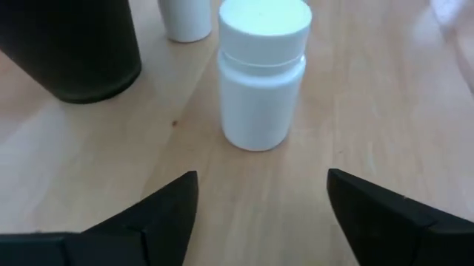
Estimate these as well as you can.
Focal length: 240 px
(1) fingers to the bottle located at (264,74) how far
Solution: About 0.046 m.
